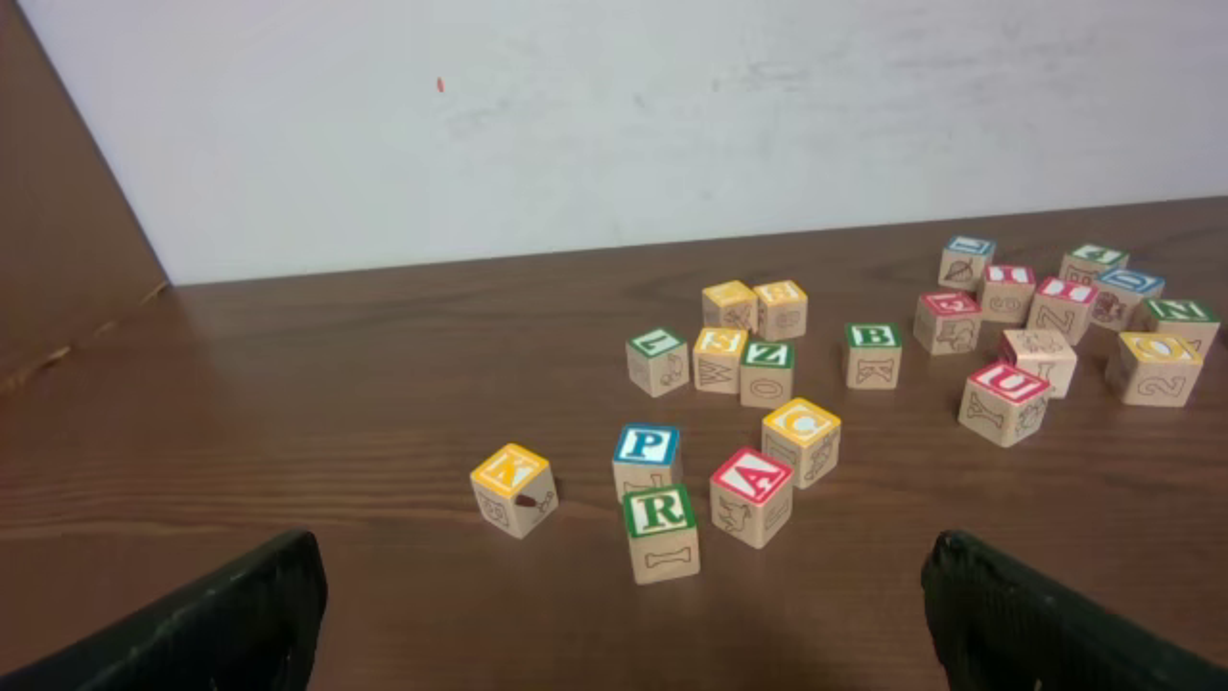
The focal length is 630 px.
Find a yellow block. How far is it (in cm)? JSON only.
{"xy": [513, 467], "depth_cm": 31.4}
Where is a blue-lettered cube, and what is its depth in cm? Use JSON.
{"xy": [649, 442], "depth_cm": 31.9}
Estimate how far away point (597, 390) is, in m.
0.42
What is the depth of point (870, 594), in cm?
26.5
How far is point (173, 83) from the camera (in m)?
0.56
